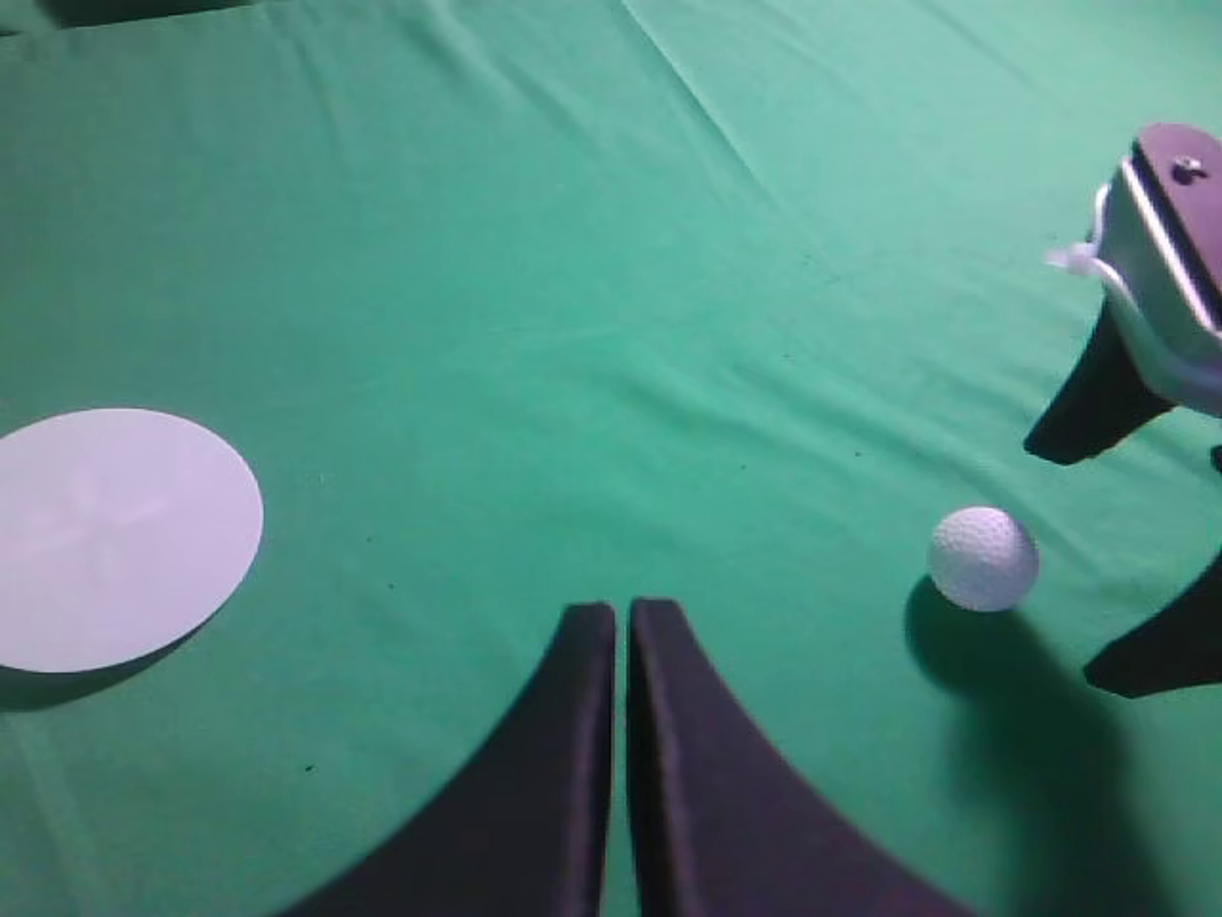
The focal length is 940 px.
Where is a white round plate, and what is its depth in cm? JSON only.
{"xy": [113, 533], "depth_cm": 36.4}
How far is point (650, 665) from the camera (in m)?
0.098
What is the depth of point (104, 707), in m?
0.327
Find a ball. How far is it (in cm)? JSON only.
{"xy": [984, 556], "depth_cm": 34.2}
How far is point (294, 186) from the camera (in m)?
0.521
